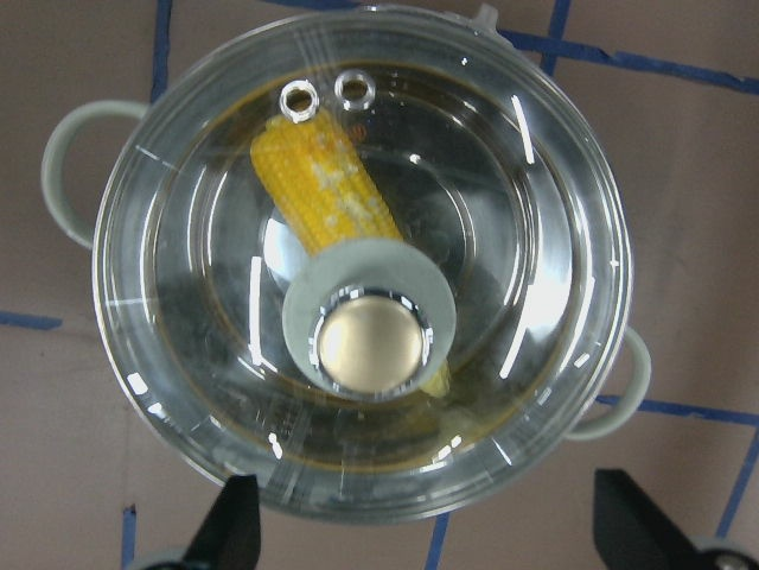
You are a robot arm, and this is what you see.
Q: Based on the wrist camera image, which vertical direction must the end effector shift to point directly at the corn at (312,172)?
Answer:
Up
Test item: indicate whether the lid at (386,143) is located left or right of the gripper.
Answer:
Left
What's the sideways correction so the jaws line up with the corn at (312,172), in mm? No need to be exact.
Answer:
Left 48 millimetres
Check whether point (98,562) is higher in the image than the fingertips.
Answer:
No
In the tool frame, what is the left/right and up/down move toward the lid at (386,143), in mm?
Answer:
Left 10 millimetres, up 128 millimetres
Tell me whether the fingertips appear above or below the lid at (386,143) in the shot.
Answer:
Below
